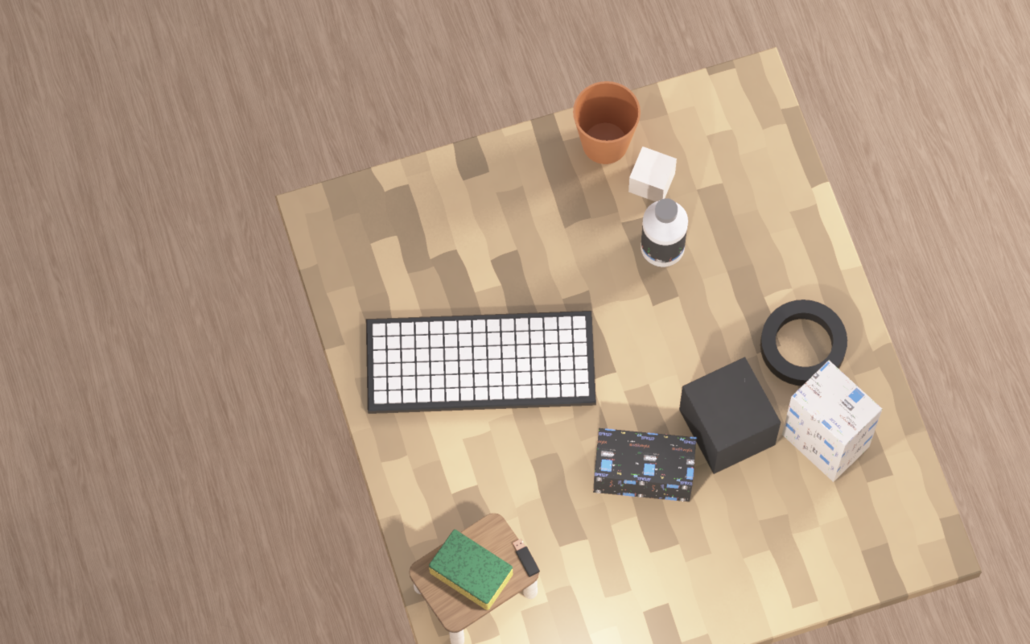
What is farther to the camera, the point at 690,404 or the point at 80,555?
the point at 80,555

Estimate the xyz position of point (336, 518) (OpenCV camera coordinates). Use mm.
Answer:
(-287, 315, 4549)

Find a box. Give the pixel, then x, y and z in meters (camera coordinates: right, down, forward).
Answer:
[831,421], at (0.398, 0.125, 3.555)

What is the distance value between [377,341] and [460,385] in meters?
0.126

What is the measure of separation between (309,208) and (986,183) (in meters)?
1.406

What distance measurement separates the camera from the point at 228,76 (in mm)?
4826

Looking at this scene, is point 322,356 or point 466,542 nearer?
point 466,542

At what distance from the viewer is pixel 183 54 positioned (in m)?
4.841

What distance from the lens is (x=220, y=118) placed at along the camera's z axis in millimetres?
4798

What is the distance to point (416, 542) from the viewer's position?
366.6cm

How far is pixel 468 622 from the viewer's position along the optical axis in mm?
3539

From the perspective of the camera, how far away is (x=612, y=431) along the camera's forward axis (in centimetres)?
364.3

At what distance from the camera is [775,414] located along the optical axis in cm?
362.1

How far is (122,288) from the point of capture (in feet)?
15.391

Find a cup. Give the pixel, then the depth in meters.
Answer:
[606,120], 3.862 meters

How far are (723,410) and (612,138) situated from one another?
1.487ft

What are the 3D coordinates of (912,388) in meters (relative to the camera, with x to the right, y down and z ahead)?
(0.650, 0.108, 4.616)

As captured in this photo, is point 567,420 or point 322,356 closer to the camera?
point 567,420

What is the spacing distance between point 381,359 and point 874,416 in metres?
0.658
